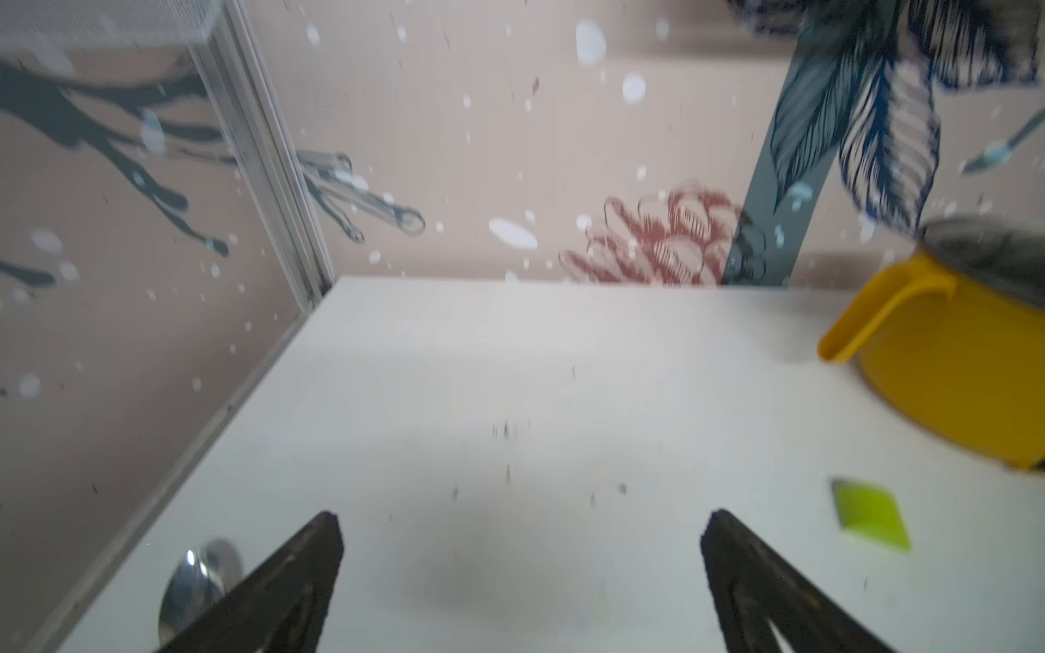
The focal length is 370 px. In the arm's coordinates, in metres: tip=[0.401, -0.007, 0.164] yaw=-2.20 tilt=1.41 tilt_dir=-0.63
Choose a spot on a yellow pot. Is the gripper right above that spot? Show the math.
Yellow pot: pixel (941, 325)
Where the gripper would land: below the picture
Offset right in the picture: about 0.313 m
Offset up in the picture: about 0.168 m
Picture right, in the arm's axes = (cos(yaw), sin(yaw)) = (cos(-2.20), sin(-2.20)) = (-0.589, -0.808)
Picture up, in the arm's axes = (-sin(yaw), cos(yaw)) = (0.808, -0.589)
Move = offset right * picture right + offset up * picture up = 0.313 * (-0.589, -0.808) + 0.168 * (0.808, -0.589) = (-0.049, -0.352) m
New position = tip + move = (0.401, -0.007) + (-0.049, -0.352) = (0.352, -0.359) m
Distance to move = sqrt((-0.049)^2 + (-0.352)^2) = 0.355 m
Lined up (within 0.02 m)? 0.355 >= 0.02, so no
